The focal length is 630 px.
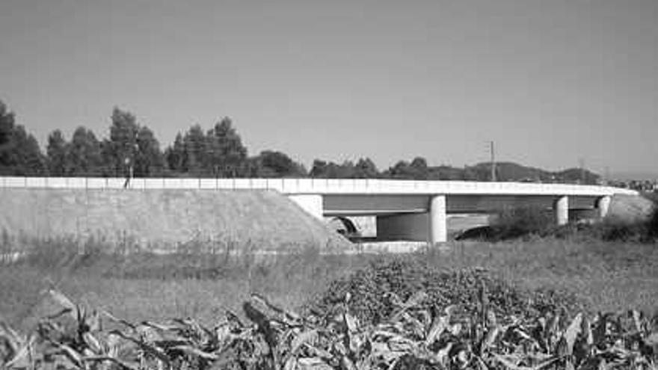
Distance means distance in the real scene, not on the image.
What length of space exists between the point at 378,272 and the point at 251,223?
34.7 meters

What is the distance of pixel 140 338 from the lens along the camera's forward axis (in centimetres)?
146

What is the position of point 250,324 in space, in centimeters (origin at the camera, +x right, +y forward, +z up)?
(-20, 163, -36)

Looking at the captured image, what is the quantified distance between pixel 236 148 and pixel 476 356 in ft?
258

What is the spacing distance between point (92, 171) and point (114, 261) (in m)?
55.3

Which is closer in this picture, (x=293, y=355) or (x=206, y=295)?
(x=293, y=355)

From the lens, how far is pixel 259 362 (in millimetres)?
1309

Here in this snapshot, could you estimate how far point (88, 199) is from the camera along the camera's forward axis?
42.8m

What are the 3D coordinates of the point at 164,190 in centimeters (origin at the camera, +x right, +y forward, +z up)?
(-1201, 4631, -44)

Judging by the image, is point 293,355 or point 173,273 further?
point 173,273

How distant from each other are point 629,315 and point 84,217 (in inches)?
1642

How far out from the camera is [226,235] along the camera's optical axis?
38656 mm

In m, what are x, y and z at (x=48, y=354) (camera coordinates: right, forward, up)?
(-0.55, 1.24, -0.33)

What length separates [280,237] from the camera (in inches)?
1551

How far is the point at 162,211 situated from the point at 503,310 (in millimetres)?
40384

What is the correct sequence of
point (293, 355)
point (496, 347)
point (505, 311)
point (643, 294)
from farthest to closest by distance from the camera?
point (643, 294) → point (505, 311) → point (496, 347) → point (293, 355)

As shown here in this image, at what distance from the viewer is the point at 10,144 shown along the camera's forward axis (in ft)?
206

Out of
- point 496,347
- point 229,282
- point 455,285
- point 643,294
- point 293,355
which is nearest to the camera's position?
point 293,355

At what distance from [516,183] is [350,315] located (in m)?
65.9

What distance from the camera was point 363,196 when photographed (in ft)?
170

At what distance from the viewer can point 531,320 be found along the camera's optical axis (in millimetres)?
1893

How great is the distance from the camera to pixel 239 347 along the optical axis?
146 centimetres

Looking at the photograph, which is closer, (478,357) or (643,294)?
(478,357)
